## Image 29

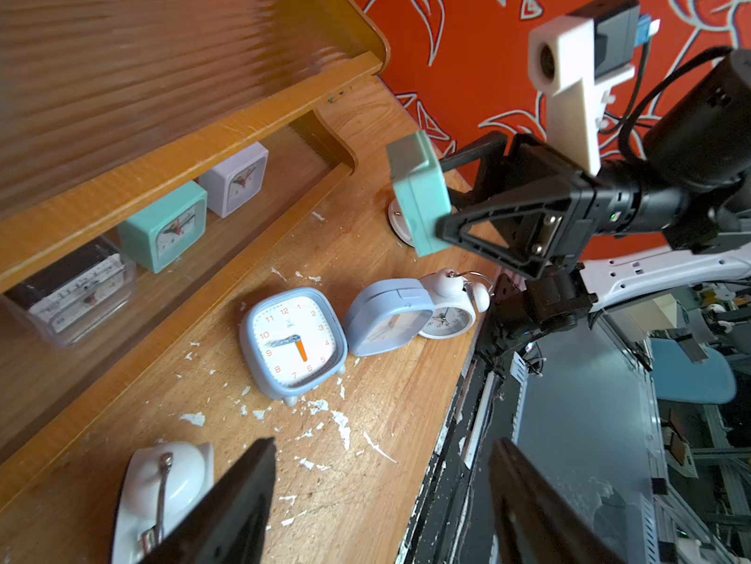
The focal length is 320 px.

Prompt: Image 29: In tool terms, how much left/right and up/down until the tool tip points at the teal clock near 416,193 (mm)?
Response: 24 mm right and 39 mm up

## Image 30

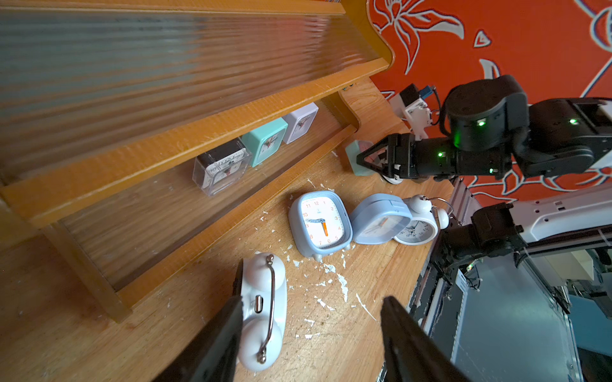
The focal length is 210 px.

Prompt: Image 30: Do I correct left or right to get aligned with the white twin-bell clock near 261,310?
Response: left

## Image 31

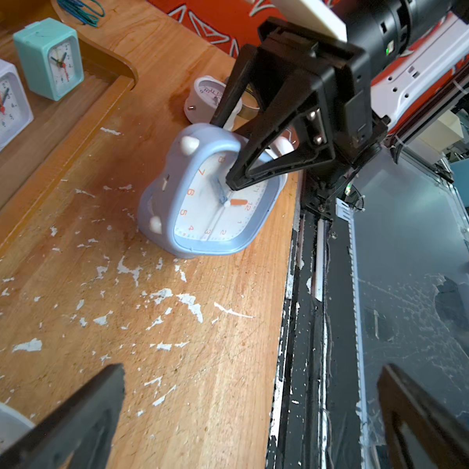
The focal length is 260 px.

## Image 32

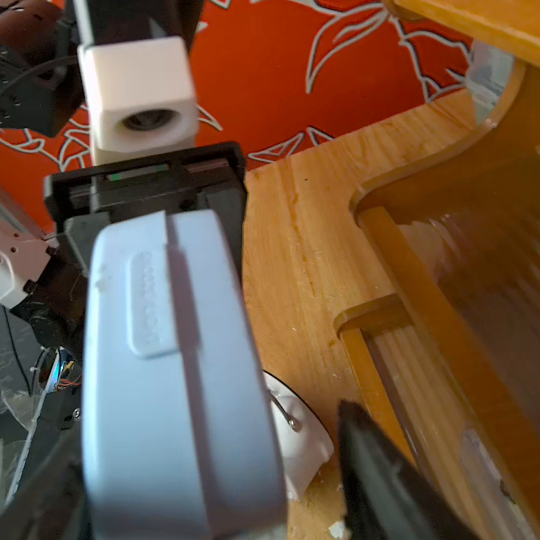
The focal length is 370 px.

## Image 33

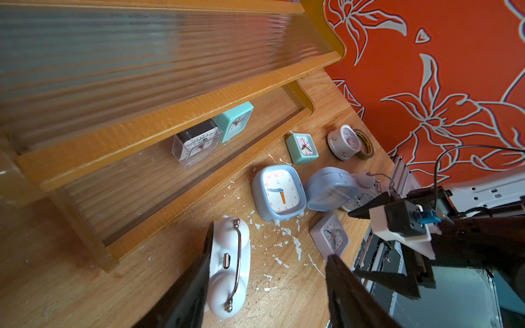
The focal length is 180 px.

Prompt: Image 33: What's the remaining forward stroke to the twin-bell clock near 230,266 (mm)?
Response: 57 mm

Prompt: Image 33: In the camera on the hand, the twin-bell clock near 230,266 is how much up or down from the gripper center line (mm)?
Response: 87 mm down

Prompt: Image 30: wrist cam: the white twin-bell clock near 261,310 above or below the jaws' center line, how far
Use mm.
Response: 87 mm down

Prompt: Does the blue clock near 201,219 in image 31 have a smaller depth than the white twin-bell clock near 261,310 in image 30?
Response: nope

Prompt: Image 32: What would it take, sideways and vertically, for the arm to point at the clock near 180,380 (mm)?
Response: 10 mm left and 20 mm up

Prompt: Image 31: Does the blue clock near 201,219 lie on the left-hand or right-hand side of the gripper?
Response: left

